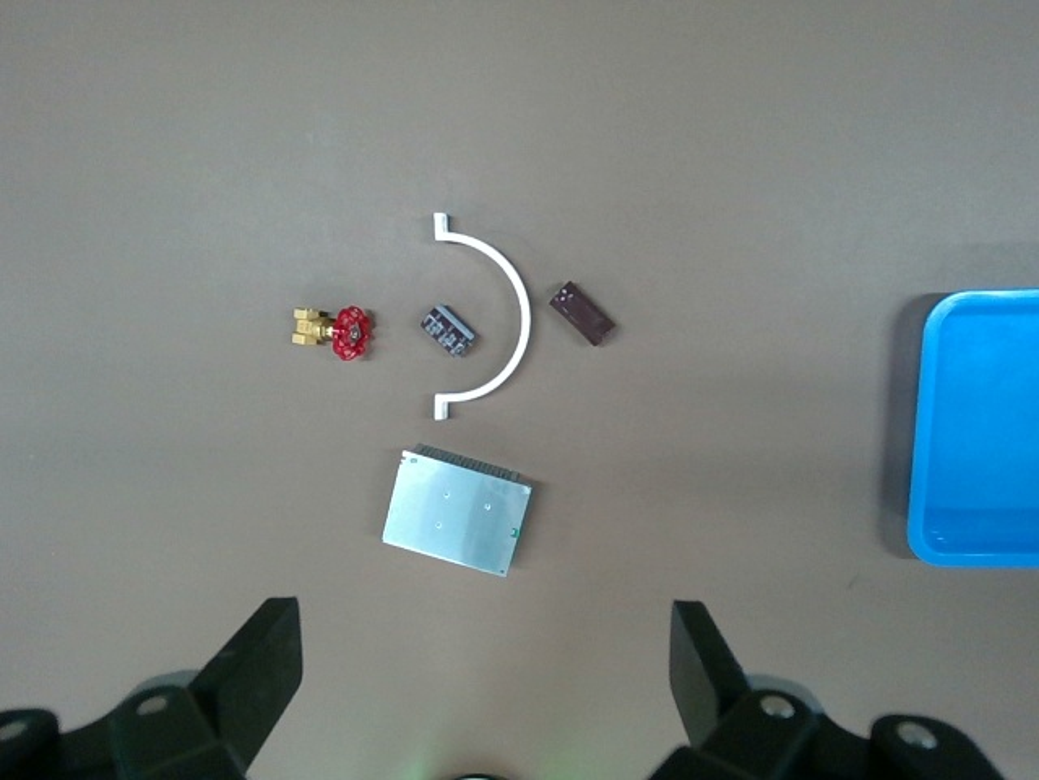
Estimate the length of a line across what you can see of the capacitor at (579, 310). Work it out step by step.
True size ≈ 6.6 cm
Edges: (558, 289), (608, 337)
Apparent size = √((608 − 558)² + (337 − 289)²) = 69 px
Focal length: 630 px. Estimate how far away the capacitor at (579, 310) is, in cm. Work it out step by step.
Distance = focal length × true size ÷ apparent size = 630 × 6.6 ÷ 69 = 60.3 cm
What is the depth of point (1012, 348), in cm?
59.1
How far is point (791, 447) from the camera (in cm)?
62.5
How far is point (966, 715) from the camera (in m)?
0.66
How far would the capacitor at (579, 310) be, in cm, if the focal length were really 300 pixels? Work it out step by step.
Distance = focal length × true size ÷ apparent size = 300 × 6.6 ÷ 69 = 28.7 cm
